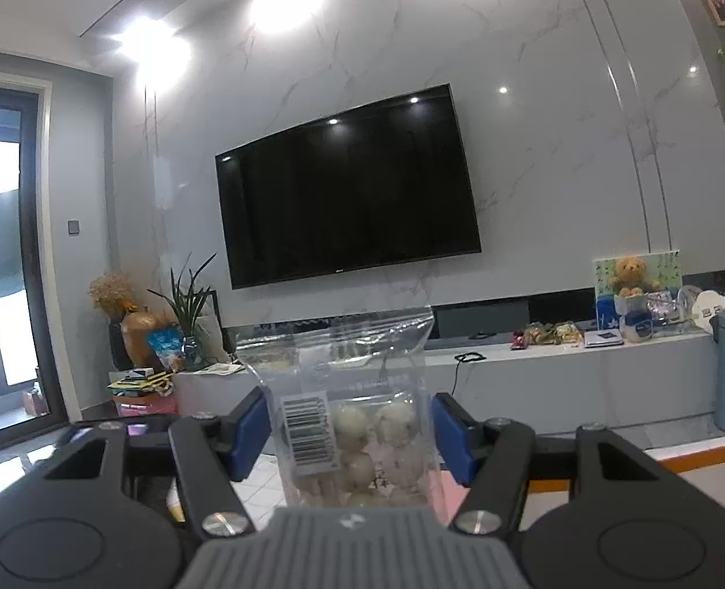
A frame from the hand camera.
1. Tell me the distance from the camera to the spot at (x=596, y=42). [m] Leave out the unit.
1.44
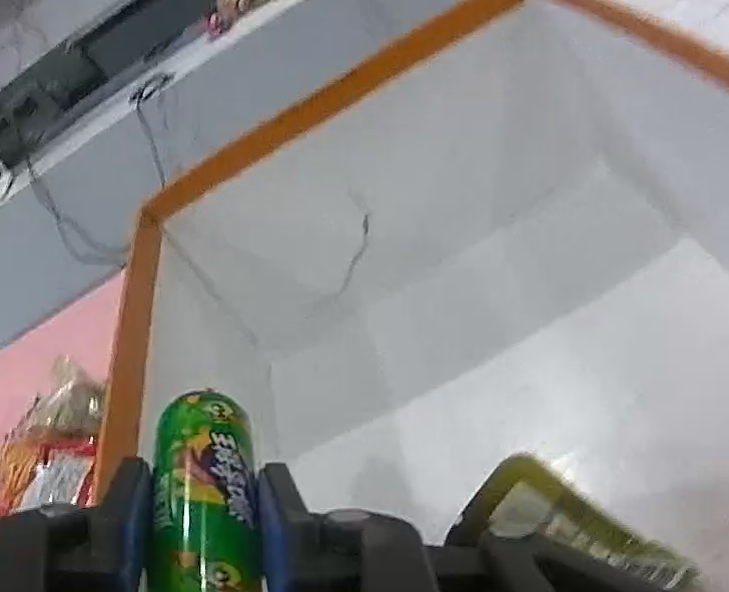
2. Tell me the distance from the camera to the spot at (x=300, y=65). [m] Leave out the unit.
1.56
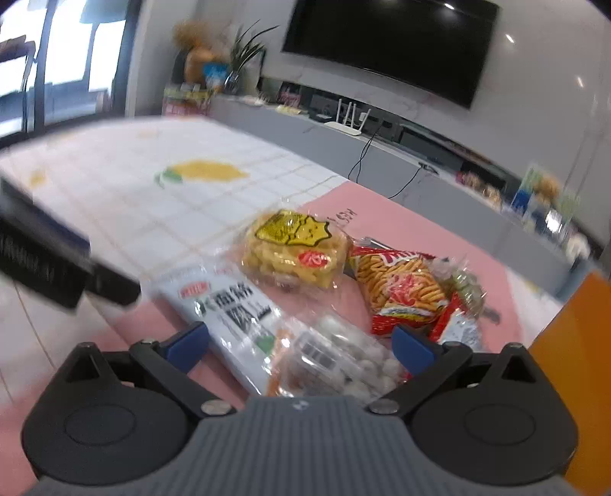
3. Tell me the distance from the camera to the spot at (x=322, y=94). [m] Leave out the unit.
1.69
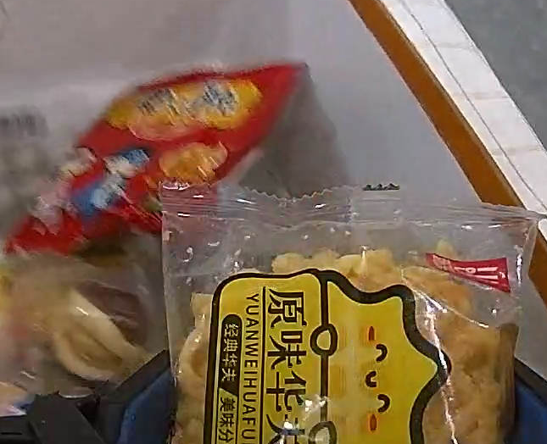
4. Tell me the distance from the camera to the spot at (x=418, y=396). [m] Leave out the unit.
0.11
